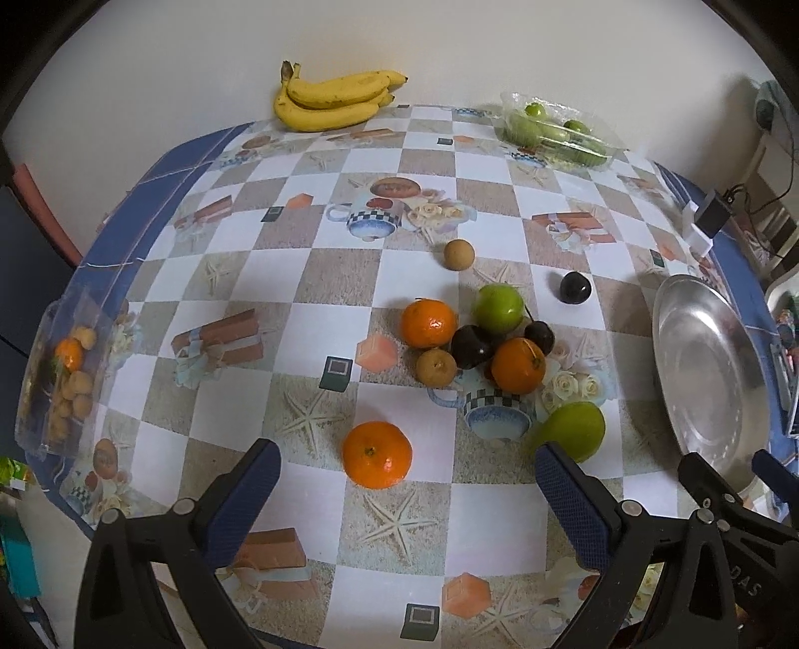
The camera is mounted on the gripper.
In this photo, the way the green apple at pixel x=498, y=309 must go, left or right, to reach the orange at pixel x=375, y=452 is left.
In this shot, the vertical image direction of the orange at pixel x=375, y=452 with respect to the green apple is down.
